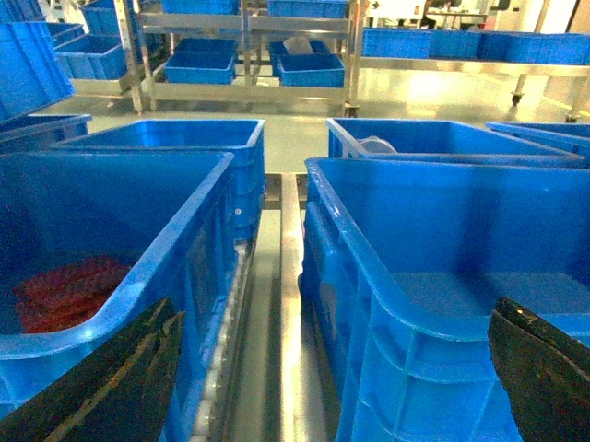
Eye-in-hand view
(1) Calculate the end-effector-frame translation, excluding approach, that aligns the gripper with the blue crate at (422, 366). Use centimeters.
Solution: 4.5 right; 6.8 down
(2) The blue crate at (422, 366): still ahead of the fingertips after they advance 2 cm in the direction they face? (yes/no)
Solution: Yes
